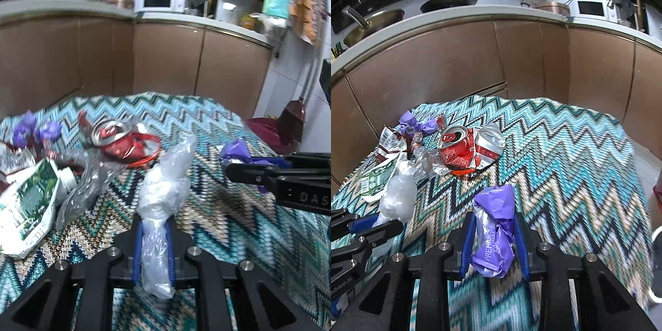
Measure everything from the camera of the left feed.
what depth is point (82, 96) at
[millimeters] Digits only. 644
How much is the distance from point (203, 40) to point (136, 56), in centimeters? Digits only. 47.2
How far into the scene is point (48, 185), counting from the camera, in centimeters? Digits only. 15.4
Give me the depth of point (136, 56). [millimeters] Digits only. 1019
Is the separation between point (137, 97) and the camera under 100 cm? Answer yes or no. Yes.
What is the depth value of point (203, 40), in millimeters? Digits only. 865
